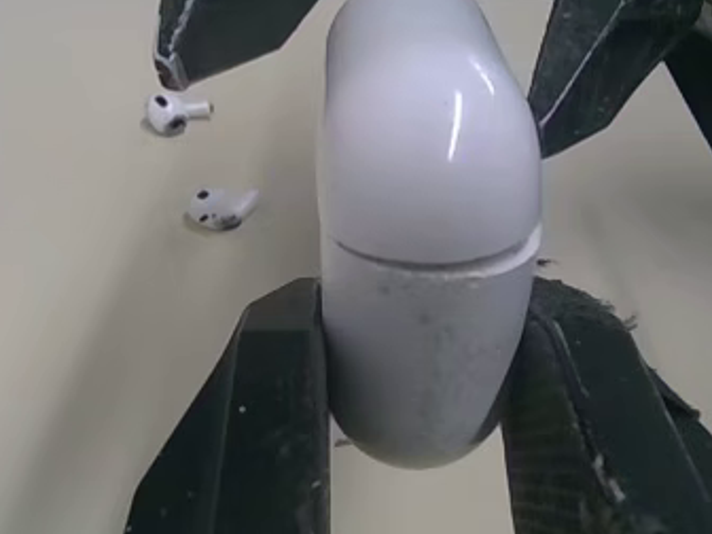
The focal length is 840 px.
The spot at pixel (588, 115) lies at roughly 3.7 inches from the camera.
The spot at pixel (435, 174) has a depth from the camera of 2.7 inches.
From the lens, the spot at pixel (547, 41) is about 3.8 inches away.
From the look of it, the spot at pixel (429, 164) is 2.7 inches from the camera.
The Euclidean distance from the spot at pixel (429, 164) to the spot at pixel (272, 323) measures 0.9 inches.
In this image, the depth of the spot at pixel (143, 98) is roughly 14.0 inches.
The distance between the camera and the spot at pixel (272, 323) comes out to 3.1 inches.
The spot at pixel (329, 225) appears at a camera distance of 3.0 inches.
